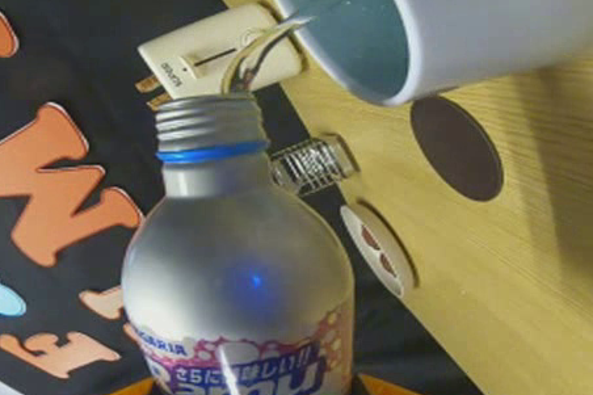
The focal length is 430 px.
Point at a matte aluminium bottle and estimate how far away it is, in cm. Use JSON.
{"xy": [239, 269], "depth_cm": 9.9}
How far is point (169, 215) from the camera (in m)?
0.11
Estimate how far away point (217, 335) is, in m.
0.10
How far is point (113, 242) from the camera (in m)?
1.02
